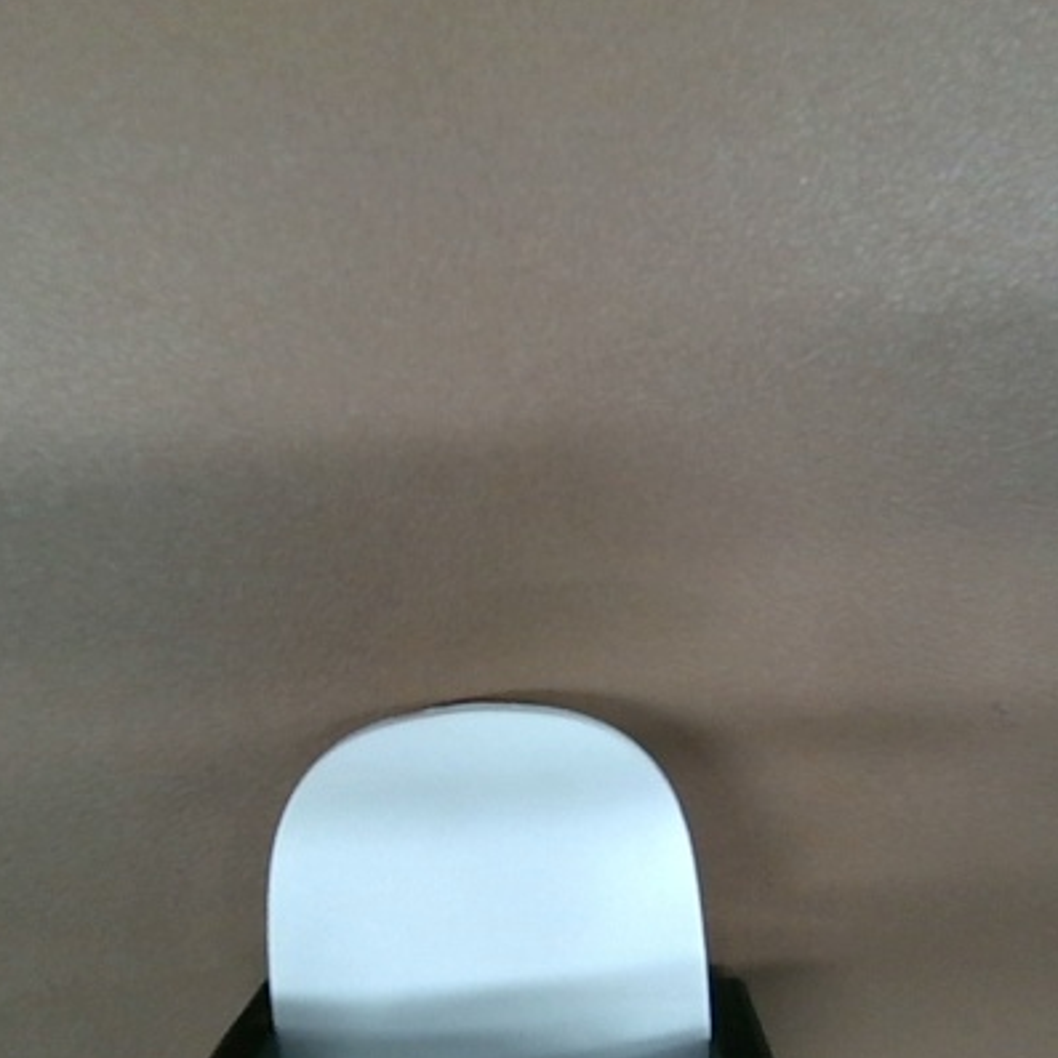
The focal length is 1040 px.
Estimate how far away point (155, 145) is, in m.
0.124
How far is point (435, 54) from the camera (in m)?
0.121
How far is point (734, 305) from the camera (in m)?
0.128
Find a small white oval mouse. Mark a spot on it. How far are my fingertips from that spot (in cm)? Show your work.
Where the fingertips would meet: pixel (505, 1025), depth ~ 16.4 cm
Small white oval mouse: pixel (489, 923), depth ~ 13.5 cm
Ahead = object depth - fingertip depth = 13.5 - 16.4 = -2.9 cm
Right of the fingertips ~ 0.0 cm
Down from the fingertips ~ -2.5 cm
Total distance = sqrt(ahead**2 + right**2 + down**2) = sqrt((-2.9)**2 + 0.0**2 + (-2.5)**2) = 3.8 cm
